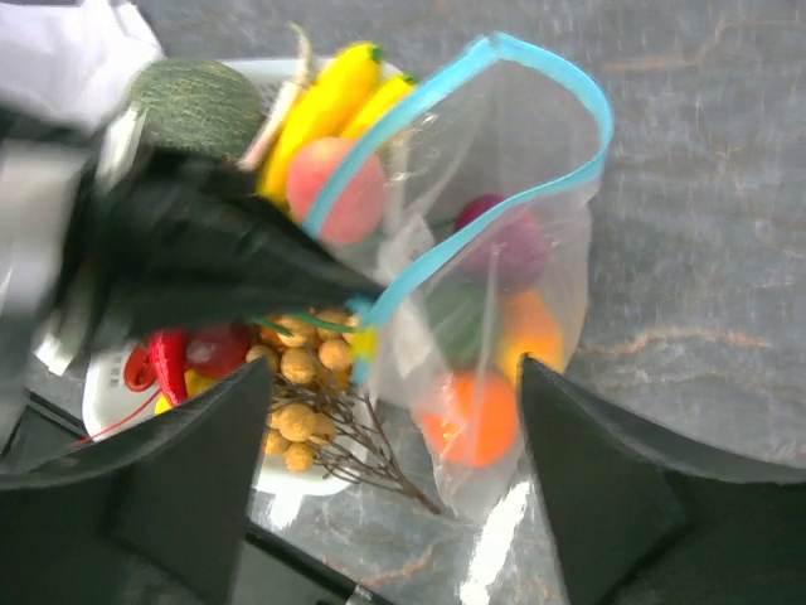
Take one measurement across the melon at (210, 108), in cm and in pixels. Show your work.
True size ≈ 9.8 cm
Opposite edges: (129, 91), (262, 119)
Size in the image = √((262 − 129)² + (119 − 91)²) = 136 px
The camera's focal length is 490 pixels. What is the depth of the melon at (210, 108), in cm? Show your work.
Distance = focal length × true size / size in the image = 490 × 9.8 / 136 = 35.3 cm
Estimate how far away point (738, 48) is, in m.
0.43
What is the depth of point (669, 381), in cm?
41.4
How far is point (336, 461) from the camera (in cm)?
36.1
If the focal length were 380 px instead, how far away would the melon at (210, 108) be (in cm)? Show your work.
Distance = focal length × true size / size in the image = 380 × 9.8 / 136 = 27.4 cm
